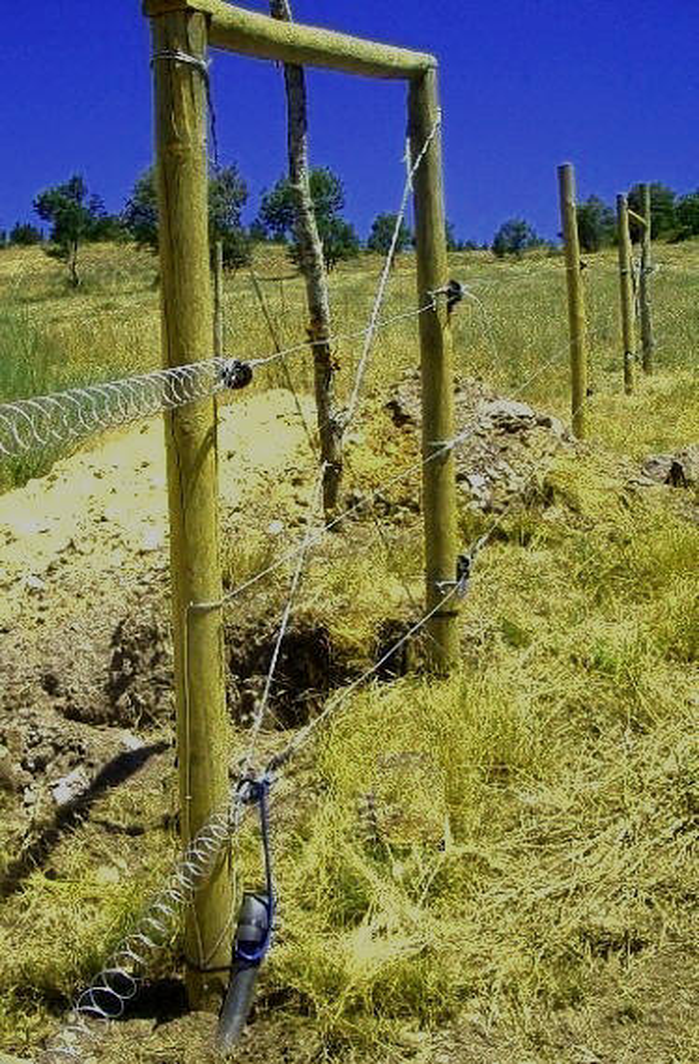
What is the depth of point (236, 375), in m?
2.734
